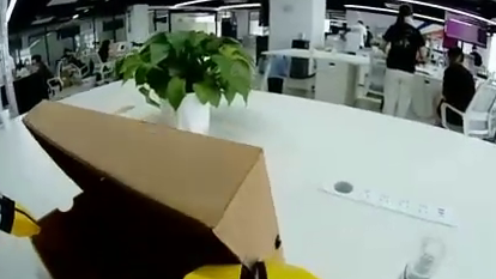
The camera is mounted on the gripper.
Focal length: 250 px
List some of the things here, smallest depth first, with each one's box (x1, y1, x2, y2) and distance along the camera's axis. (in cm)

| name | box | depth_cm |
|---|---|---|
| green potted plant | [116, 31, 254, 133] | 59.2 |
| white office chair | [357, 54, 387, 108] | 272.5 |

